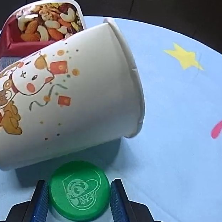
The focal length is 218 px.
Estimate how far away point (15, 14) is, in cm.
12.2
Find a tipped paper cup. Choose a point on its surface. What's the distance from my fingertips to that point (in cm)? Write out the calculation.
Where the fingertips would meet: at (79, 192), depth ≈ 13.1 cm
Tipped paper cup: at (58, 95), depth ≈ 9.2 cm
Ahead = object depth - fingertip depth = 9.2 - 13.1 = -3.9 cm
Right of the fingertips ≈ -0.9 cm
Down from the fingertips ≈ -5.2 cm
Straight-line distance = √(ahead² + right² + down²) = √((-3.9)² + (-0.9)² + (-5.2)²) = 6.6 cm
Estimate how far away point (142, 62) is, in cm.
21.1
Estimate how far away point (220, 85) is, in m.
0.213
